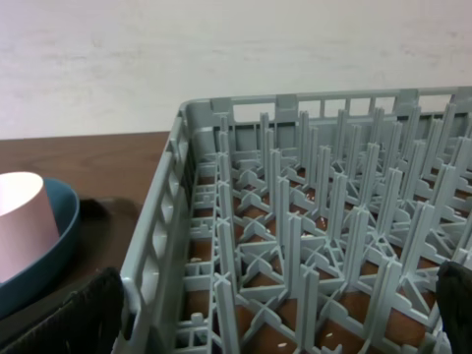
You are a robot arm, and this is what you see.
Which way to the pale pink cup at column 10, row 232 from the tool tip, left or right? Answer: left
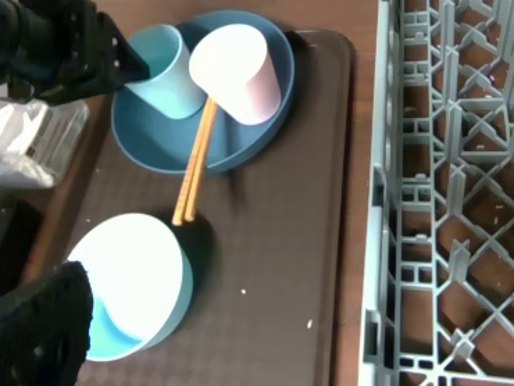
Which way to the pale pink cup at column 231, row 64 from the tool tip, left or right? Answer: left
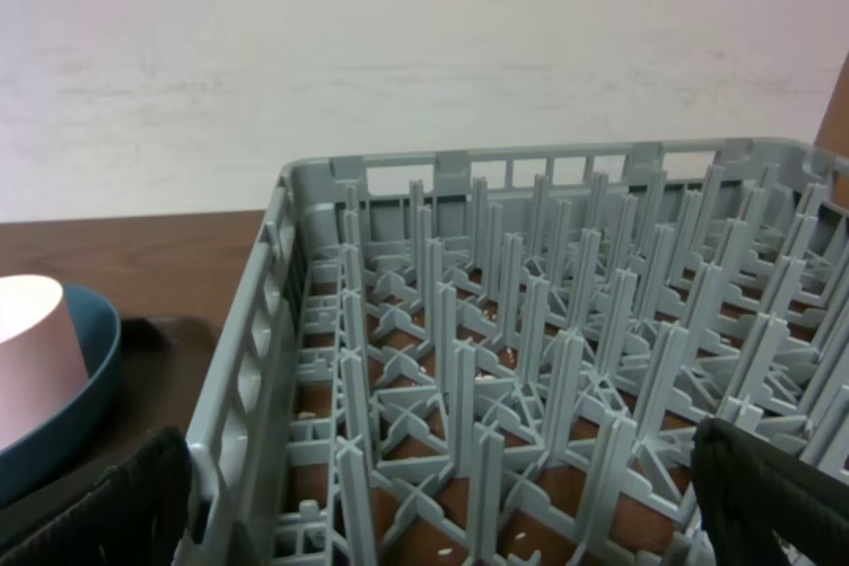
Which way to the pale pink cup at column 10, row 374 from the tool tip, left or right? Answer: left
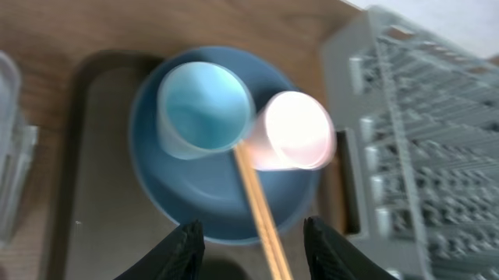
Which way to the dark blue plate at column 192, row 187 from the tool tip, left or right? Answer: left
